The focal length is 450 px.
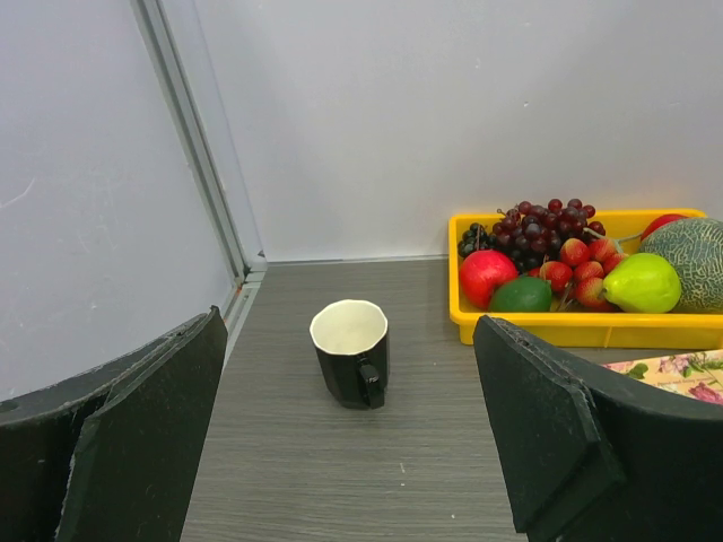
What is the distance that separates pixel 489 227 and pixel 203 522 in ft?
1.800

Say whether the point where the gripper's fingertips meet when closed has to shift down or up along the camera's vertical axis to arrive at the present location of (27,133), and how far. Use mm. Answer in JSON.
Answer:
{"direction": "up", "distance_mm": 145}

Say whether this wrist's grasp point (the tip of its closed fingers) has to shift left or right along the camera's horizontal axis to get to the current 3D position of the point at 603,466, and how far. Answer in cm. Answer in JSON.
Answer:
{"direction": "right", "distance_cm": 4.4}

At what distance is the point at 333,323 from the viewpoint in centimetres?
50.6

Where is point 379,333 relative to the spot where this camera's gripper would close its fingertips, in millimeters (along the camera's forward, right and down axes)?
(337, 21, 48)

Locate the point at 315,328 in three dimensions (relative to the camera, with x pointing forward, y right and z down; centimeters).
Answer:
(48.4, -5.1, 5.9)

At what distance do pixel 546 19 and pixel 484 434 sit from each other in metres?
0.505

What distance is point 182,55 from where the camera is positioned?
60.5 centimetres

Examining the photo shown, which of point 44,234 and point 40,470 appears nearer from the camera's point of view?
point 40,470

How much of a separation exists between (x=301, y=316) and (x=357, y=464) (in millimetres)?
255

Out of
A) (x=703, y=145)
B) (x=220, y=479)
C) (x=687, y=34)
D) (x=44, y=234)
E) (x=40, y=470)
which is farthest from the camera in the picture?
(x=703, y=145)

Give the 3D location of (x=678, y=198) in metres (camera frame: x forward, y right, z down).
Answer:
(0.664, 0.478, -0.114)

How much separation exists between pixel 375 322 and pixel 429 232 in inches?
11.52

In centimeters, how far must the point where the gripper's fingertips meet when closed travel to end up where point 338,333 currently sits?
36.4

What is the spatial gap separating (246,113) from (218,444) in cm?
45.6

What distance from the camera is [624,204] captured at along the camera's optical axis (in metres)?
0.679

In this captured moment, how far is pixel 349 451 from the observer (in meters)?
0.473

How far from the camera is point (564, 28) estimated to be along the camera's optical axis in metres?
0.553

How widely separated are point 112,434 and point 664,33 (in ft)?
2.327

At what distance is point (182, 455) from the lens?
0.366 ft

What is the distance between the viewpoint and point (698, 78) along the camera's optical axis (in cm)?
57.1

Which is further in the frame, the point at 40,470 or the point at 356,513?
the point at 356,513

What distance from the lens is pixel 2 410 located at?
71mm

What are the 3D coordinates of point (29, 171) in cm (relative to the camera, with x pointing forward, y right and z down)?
(40.1, -30.4, -9.4)

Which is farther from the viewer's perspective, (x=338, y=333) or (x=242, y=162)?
(x=242, y=162)

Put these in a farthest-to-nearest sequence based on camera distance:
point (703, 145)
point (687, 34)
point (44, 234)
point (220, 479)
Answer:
point (703, 145)
point (687, 34)
point (220, 479)
point (44, 234)

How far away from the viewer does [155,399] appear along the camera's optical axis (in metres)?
0.096
